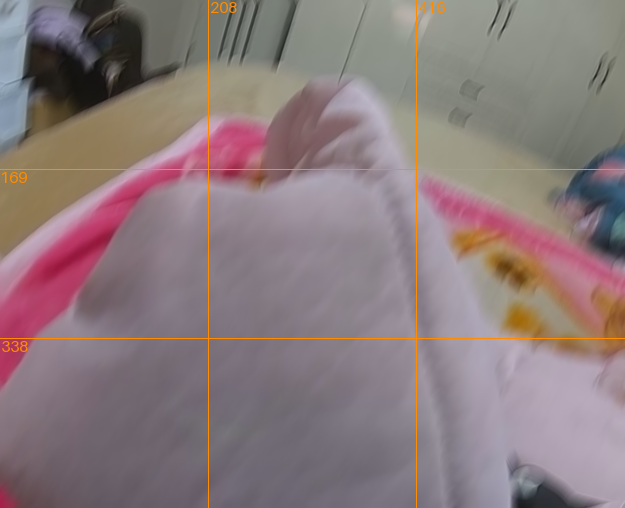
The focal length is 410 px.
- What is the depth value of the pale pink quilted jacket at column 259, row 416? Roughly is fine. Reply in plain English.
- Roughly 6 cm.
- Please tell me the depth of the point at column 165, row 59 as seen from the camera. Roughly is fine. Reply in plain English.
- About 291 cm.
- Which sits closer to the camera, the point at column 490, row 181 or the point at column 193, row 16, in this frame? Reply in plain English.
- The point at column 490, row 181, it seems.
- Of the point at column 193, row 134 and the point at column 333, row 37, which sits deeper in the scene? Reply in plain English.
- It's the point at column 333, row 37.
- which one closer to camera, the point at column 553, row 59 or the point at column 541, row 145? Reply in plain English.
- Going with the point at column 553, row 59.
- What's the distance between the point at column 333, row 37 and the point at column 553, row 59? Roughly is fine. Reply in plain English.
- Estimated: 143 cm.
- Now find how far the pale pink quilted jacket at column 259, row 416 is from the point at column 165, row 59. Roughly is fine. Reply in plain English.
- About 350 cm.
